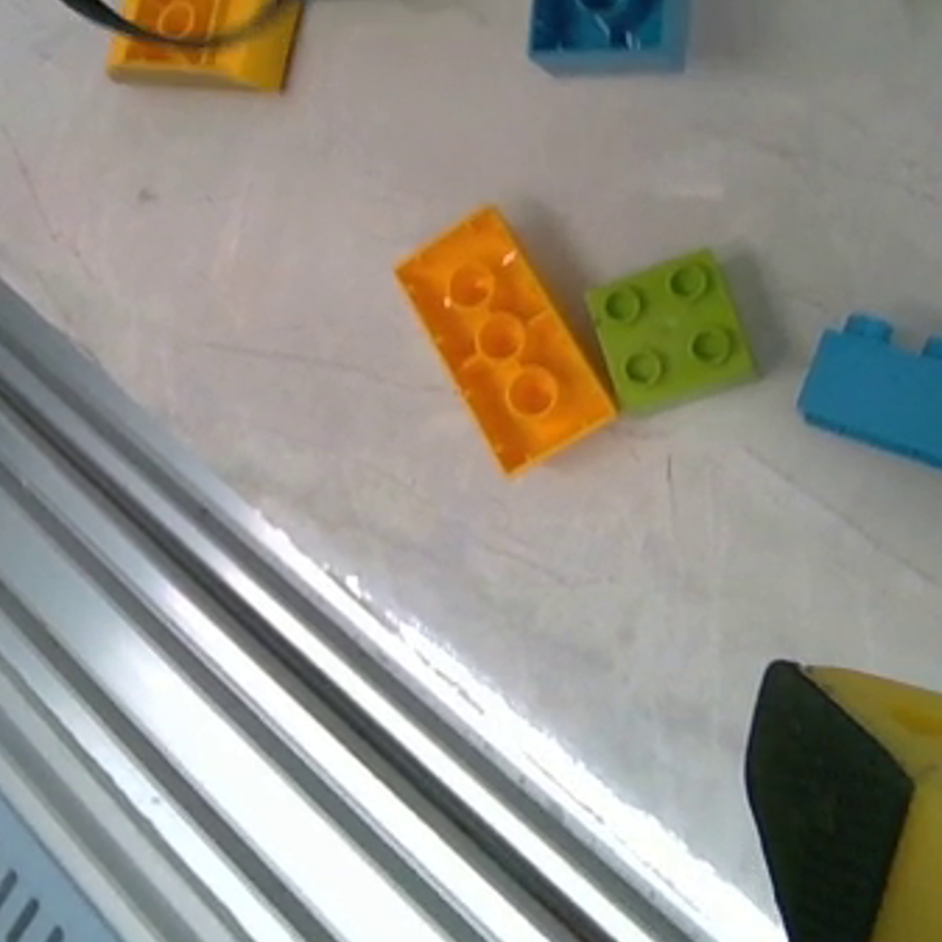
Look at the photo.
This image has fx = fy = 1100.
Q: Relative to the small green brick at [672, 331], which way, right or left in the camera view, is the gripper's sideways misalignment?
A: left
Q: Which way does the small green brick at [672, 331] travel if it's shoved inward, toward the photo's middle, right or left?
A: left
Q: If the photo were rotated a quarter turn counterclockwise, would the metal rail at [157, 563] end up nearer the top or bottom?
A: bottom
